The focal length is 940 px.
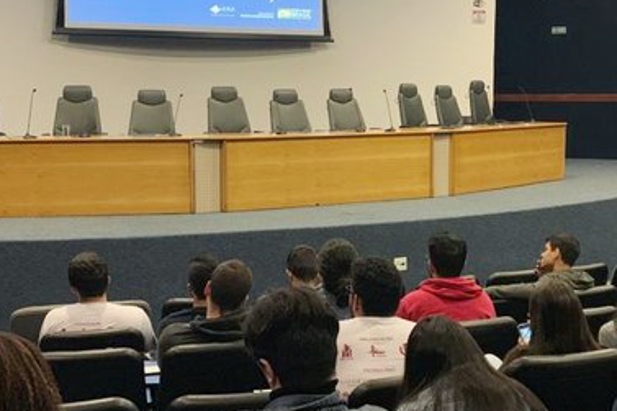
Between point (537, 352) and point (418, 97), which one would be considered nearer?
point (537, 352)

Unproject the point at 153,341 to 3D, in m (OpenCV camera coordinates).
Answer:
(-0.65, 0.57, 4.03)

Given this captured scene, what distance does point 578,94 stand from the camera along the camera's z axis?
448 inches

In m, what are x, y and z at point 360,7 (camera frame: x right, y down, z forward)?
(0.59, -2.19, 10.48)

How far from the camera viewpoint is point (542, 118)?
11665 mm

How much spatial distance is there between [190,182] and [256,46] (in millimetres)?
3644

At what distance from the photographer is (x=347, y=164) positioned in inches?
289

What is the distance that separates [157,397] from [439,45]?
8172 millimetres

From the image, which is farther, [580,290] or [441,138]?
[441,138]

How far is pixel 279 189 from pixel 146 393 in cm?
391

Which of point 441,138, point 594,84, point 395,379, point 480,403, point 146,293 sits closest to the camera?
point 480,403

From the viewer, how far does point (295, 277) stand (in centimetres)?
415

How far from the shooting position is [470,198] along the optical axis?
7644 millimetres

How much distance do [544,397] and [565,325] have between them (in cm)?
33

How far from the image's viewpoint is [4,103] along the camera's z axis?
9.06 m

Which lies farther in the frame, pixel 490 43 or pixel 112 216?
pixel 490 43

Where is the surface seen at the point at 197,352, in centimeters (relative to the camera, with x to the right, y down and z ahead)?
(-35, 47, 306)

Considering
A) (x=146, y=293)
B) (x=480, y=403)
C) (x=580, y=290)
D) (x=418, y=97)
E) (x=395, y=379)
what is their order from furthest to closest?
(x=418, y=97)
(x=146, y=293)
(x=580, y=290)
(x=395, y=379)
(x=480, y=403)

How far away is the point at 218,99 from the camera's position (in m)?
8.53

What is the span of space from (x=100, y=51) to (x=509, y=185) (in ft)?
13.8

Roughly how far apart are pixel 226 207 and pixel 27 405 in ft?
17.2

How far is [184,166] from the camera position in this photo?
690 centimetres

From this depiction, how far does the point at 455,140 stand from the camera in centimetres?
780
